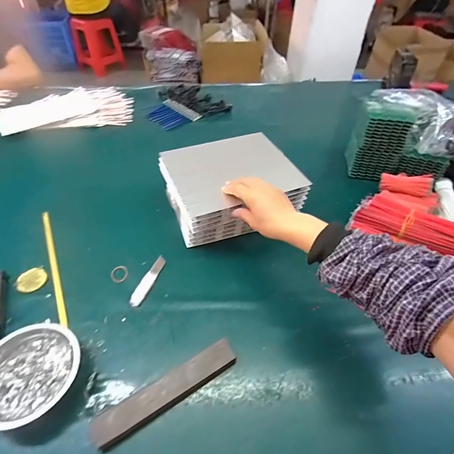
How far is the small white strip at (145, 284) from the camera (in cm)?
53.6
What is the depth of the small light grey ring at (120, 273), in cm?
54.4
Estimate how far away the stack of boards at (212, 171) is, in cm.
61.4
